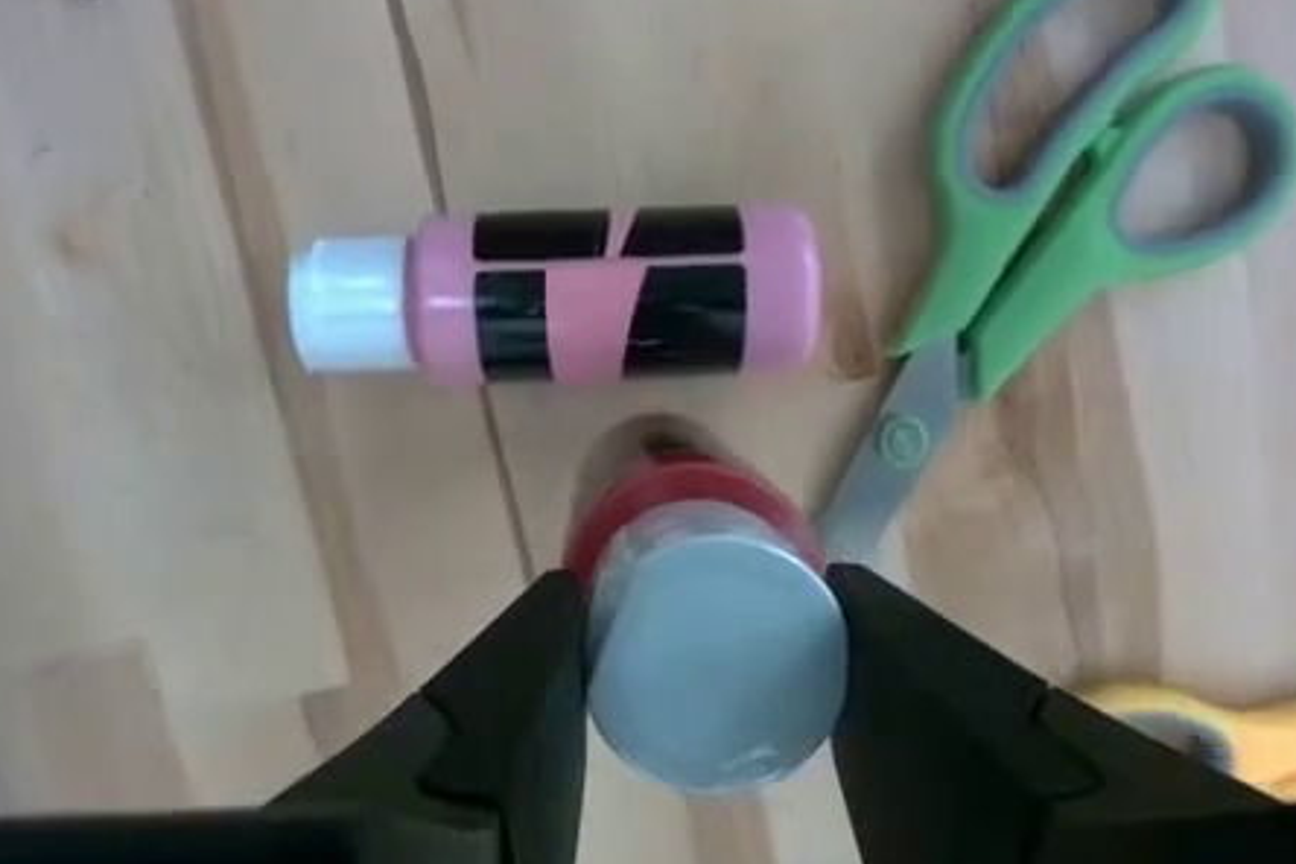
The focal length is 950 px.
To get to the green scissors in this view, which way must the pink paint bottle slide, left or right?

right

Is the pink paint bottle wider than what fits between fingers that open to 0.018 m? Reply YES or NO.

YES.

